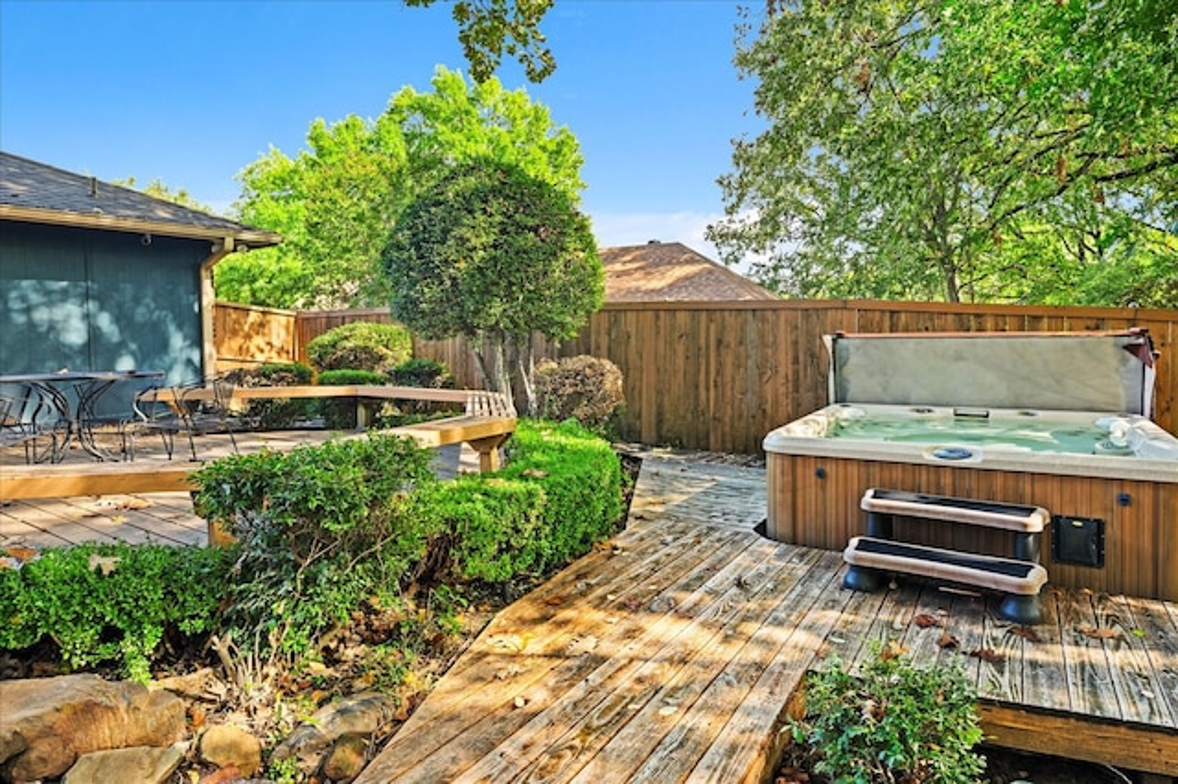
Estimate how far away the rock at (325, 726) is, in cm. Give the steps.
Edge pixels: (274, 749), (394, 709)
Physical span ≈ 38.8 cm
Span in pixels = √((394 − 274)² + (749 − 709)²) = 126 px
Focal length ≈ 700 px
Depth = focal length × physical span / span in pixels = 700 × 38.8 / 126 = 215.6 cm
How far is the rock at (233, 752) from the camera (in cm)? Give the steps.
Edge pixels: (198, 749), (261, 749)
Physical span ≈ 18.0 cm
Span in pixels = 261 − 198 = 63 px
Depth = focal length × physical span / span in pixels = 700 × 18.0 / 63 = 200.0 cm
